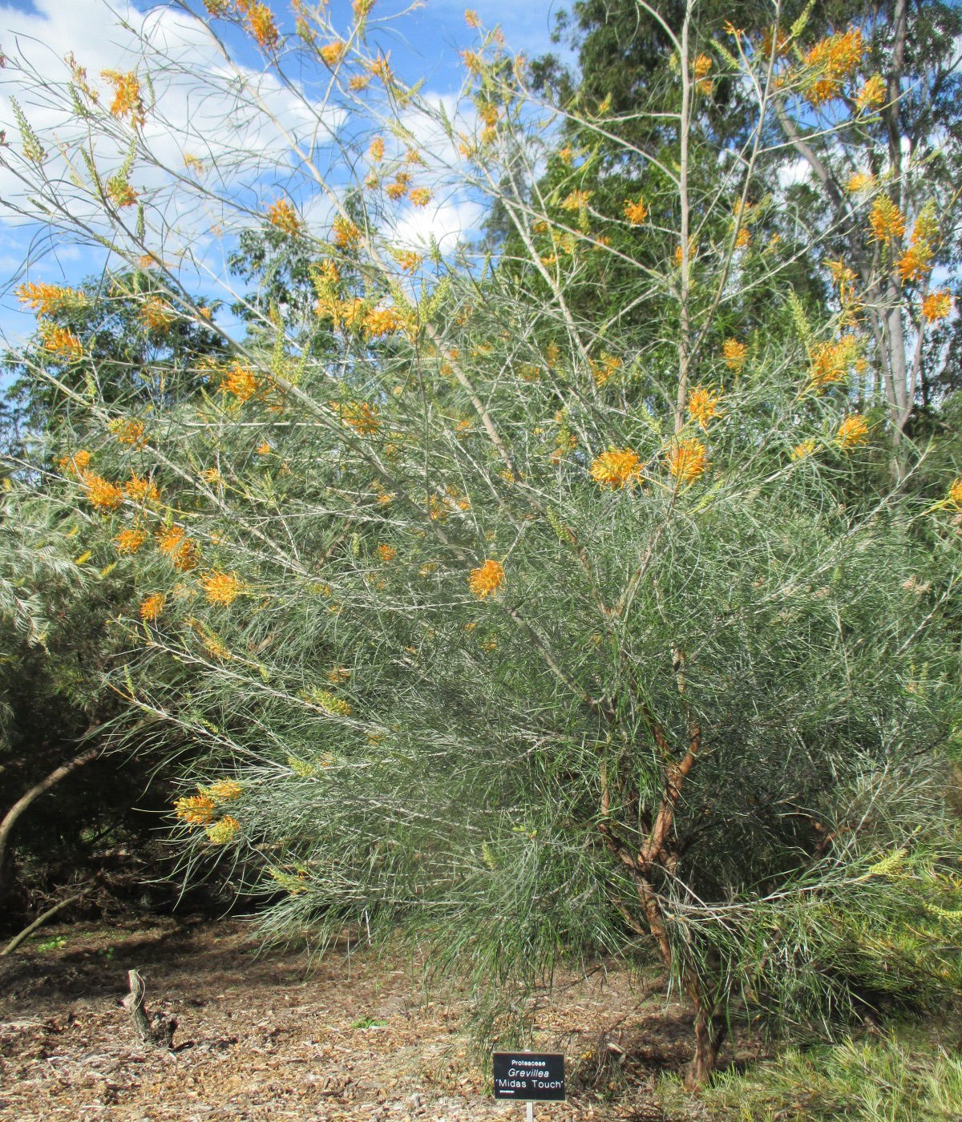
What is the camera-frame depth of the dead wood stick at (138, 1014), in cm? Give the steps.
Edge pixels: (129, 970), (171, 1047)
Real size parallel to the image plane ≈ 36.1 cm
Size in pixels = sqrt((171 - 129)^2 + (1047 - 970)^2) = 88 px
Focal length ≈ 920 px
Distance from the camera = focal length * real size / size in pixels = 920 * 36.1 / 88 = 377.4 cm
